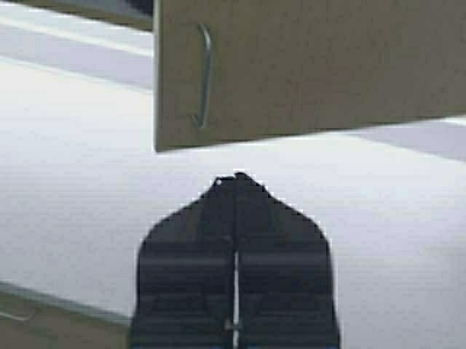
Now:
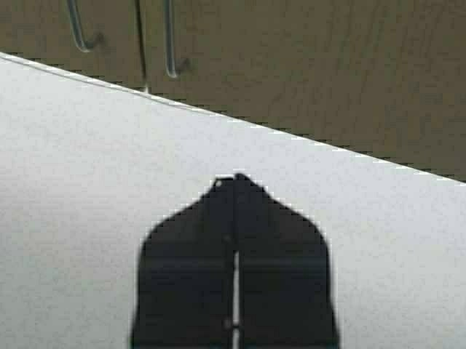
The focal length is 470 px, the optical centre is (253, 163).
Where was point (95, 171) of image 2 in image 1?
[114, 140]
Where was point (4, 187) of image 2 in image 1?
[45, 151]
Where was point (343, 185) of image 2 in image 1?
[304, 147]
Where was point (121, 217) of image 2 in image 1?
[140, 169]
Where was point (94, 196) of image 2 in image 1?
[117, 156]
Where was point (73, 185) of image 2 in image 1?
[100, 149]
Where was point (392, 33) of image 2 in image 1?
out of view
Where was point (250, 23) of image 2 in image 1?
out of view
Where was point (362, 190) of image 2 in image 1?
[319, 151]
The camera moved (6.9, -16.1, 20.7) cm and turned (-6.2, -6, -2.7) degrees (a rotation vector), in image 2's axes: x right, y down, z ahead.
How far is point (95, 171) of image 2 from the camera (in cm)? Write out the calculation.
Same point in image 1: (114, 140)
Lens distortion: small
Without the rotation = (114, 140) rotated by (6.2, 6, 2.7) degrees = (167, 84)
Shift in y = 84 - 171 = -87 px
Pixels from centre = 84 - 163 = -79 px
Depth = (focal length * move down - pixels from centre * move ahead) / shift = (470 * (-16.1) - (-79) * 20.7) / (-87) = (-7567 - (-1635.3)) / (-87) = -5931.7 / (-87) = 68.2 cm
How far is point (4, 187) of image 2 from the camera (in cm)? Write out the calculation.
Same point in image 1: (45, 151)
Lens distortion: small
Without the rotation = (45, 151) rotated by (6.2, 6, 2.7) degrees = (102, 93)
Shift in x = 102 - 4 = 98 px
Pixels from centre = 102 - 253 = -151 px
Depth = (focal length * move right - pixels from centre * move ahead) / shift = (470 * 6.9 - (-151) * 20.7) / 98 = (3243 - (-3125.7)) / 98 = 6368.7 / 98 = 65.0 cm
